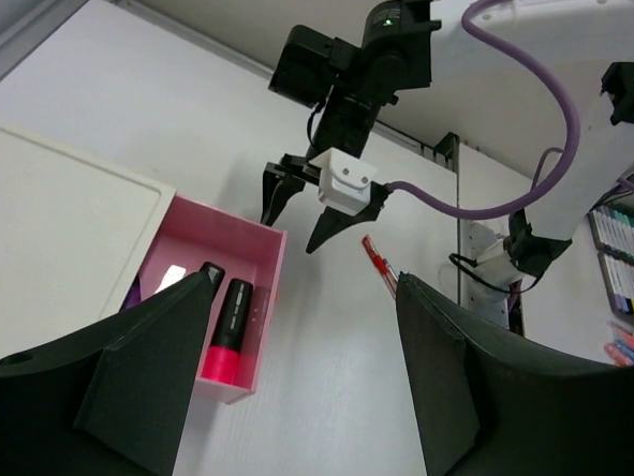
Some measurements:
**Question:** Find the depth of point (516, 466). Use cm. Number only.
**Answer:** 6.7

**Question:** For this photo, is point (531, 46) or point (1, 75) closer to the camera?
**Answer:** point (531, 46)

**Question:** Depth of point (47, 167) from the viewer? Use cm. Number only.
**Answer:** 32.9

